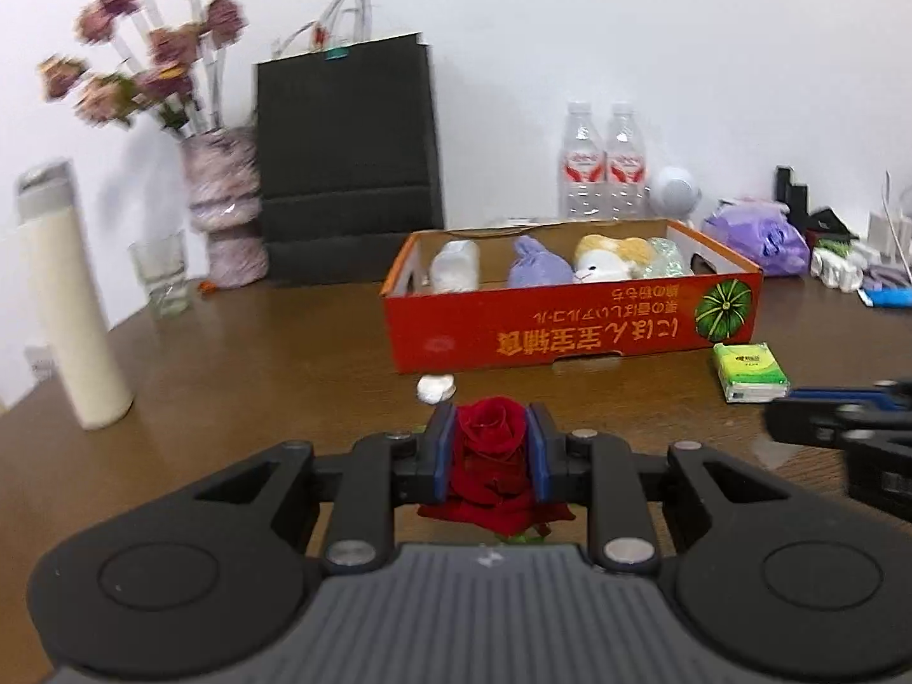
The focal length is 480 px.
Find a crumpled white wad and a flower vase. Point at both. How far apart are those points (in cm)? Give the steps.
Crumpled white wad: at (434, 388), depth ≈ 34.8 cm
Flower vase: at (224, 214), depth ≈ 60.2 cm
Offset across the image ≈ 39.3 cm
Depth offset = 60.2 - 34.8 = 25.4 cm
Distance = √(offset across the image² + depth offset²) = √(39.3² + 25.4²) = 46.8 cm
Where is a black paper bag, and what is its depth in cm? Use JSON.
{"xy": [347, 157], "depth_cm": 58.7}
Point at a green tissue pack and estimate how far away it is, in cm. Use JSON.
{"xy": [748, 372], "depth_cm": 31.2}
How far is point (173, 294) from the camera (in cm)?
55.6
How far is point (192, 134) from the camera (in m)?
0.57
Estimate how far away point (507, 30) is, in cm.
63.2
